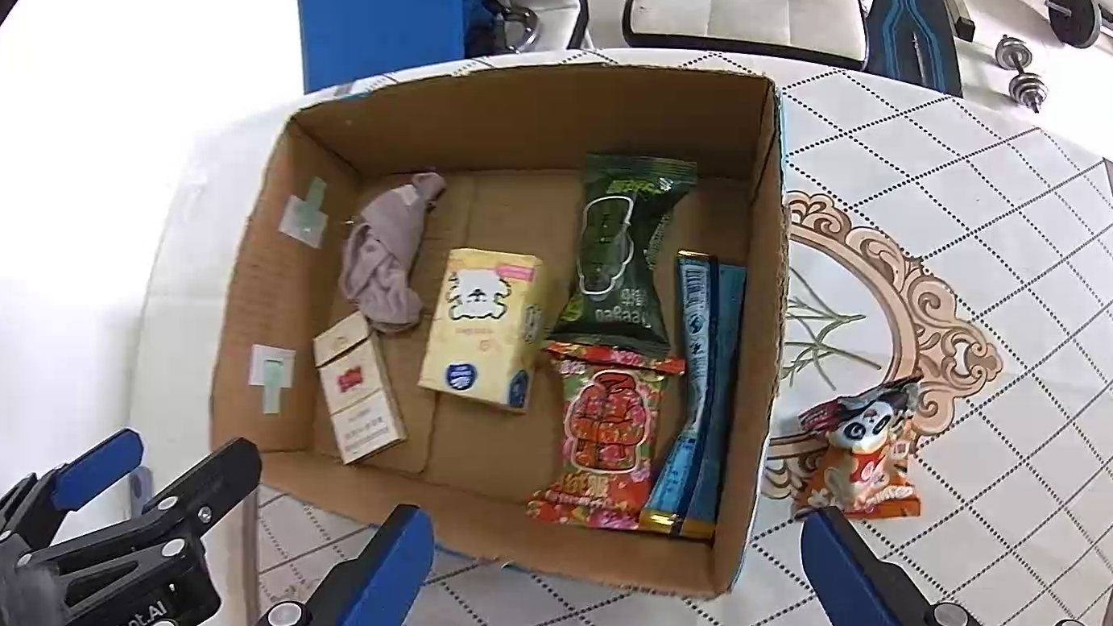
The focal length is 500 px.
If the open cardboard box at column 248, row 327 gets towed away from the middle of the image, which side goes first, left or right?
left
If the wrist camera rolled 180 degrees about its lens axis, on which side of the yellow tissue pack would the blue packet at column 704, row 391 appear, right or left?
left
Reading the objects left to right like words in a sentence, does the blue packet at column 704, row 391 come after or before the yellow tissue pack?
after
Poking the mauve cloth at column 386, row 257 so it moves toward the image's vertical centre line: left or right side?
left
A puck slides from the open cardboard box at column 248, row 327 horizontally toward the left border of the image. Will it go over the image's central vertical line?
no
